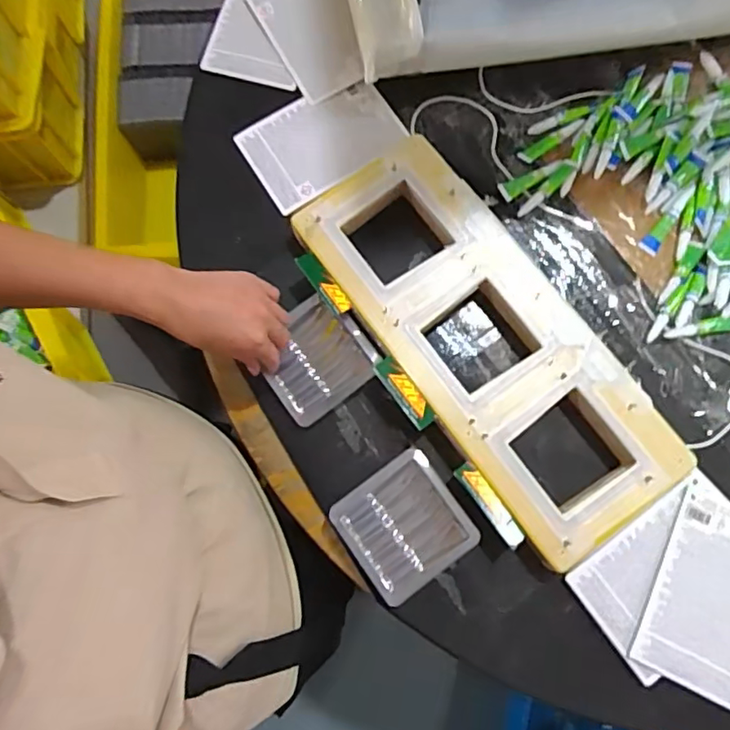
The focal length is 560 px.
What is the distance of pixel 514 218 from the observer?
0.608m

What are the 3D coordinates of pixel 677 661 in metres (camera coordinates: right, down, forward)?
(0.279, 0.266, 0.504)

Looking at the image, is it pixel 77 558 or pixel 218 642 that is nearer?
pixel 77 558

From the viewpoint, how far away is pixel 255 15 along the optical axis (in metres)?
0.659

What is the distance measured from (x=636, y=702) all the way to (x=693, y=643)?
74 mm

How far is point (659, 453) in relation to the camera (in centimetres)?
51.7

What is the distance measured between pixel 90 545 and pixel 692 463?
503mm

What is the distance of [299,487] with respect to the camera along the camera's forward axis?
566mm

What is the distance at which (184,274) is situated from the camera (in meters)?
0.480

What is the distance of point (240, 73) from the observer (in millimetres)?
648

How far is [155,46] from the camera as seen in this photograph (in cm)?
91.9

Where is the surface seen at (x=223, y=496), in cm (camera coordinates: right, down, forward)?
(-11.0, 10.2, 43.6)

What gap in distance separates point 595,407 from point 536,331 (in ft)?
0.294

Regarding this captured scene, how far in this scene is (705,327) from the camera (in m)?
0.567

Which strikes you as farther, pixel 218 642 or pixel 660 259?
pixel 660 259

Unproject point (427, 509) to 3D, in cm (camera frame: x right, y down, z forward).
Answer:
(5.9, 13.5, 52.9)

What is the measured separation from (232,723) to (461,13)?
0.673 m

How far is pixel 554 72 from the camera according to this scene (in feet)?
2.127

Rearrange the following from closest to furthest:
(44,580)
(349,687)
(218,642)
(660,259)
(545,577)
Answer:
(44,580) < (218,642) < (545,577) < (660,259) < (349,687)

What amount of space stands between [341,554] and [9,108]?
64.7 centimetres

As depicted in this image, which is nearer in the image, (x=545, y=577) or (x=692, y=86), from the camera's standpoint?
(x=545, y=577)

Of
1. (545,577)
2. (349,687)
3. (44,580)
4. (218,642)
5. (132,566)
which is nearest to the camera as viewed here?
(44,580)

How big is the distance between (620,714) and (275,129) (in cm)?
68.1
